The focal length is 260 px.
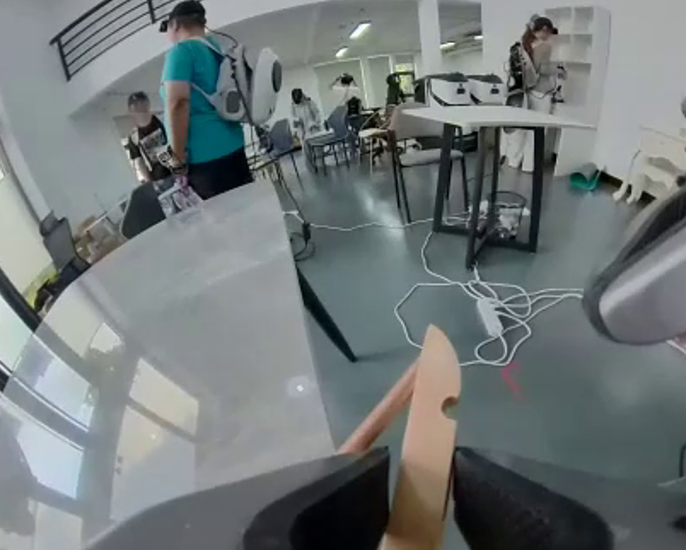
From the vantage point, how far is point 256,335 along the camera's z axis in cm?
17.3

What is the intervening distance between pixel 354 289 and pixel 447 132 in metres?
1.011

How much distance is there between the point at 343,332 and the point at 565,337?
1.015 metres

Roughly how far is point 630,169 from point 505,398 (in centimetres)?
255.3

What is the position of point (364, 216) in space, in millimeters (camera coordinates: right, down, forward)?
(167, -495, 2178)

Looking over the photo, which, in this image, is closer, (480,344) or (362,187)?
(480,344)

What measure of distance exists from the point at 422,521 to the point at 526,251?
5.415ft

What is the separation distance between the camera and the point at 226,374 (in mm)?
153

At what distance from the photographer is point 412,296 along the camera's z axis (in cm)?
125.9

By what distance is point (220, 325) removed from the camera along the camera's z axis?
0.642ft

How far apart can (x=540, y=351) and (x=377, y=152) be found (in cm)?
364.6

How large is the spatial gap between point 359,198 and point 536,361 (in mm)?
2157

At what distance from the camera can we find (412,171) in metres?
2.922

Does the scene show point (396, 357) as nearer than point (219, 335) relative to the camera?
No

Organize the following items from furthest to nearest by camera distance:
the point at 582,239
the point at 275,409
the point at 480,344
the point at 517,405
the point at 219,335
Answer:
the point at 582,239
the point at 480,344
the point at 517,405
the point at 219,335
the point at 275,409

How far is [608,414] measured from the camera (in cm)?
50.5

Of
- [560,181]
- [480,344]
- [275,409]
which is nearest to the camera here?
[275,409]

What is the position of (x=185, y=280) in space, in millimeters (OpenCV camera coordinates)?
(-177, 2, 285)

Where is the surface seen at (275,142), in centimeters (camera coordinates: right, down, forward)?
(-100.6, -187.4, 366.2)

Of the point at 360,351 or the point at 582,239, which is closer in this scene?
the point at 360,351

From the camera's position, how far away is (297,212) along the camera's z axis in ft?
8.564

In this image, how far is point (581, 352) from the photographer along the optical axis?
2.378 ft

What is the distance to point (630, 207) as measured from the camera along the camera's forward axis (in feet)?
4.660
